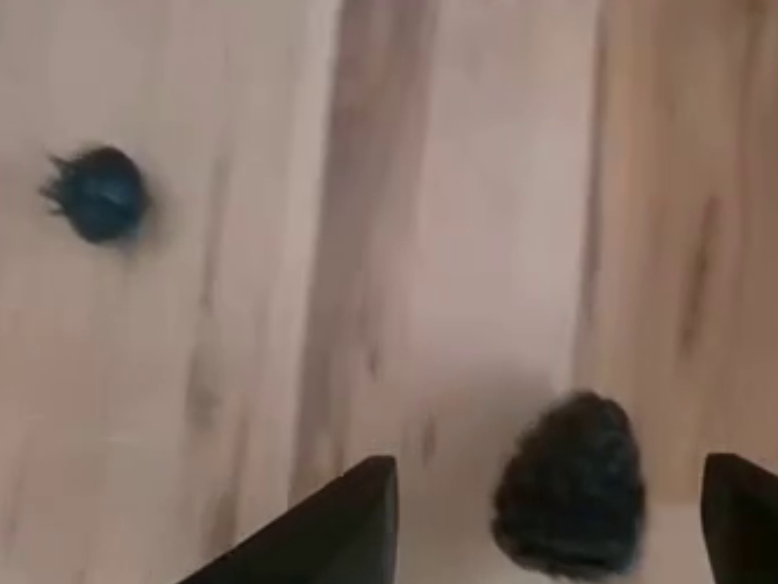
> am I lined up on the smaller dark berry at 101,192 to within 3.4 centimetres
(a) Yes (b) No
b
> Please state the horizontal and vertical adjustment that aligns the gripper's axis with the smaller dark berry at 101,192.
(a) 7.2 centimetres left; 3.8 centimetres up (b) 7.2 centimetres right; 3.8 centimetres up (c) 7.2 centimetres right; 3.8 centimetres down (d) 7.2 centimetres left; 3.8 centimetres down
a
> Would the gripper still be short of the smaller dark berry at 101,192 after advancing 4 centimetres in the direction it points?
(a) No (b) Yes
a
